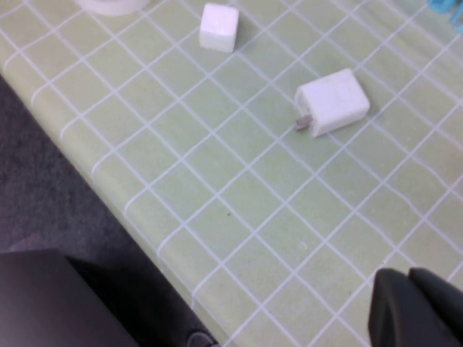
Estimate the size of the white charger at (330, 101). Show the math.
Physical span ~ 5.8 cm
Edges: (301, 114), (362, 89)
Span in pixels = sqrt((362 - 301)**2 + (114 - 89)**2) = 66 px
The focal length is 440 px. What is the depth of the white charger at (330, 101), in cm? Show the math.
Depth = focal length * physical span / span in pixels = 440 * 5.8 / 66 = 38.7 cm
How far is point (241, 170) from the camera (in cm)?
39.9
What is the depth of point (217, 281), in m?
0.364
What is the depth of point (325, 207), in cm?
39.0
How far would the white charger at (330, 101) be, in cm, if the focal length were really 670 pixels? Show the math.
Depth = focal length * physical span / span in pixels = 670 * 5.8 / 66 = 58.9 cm
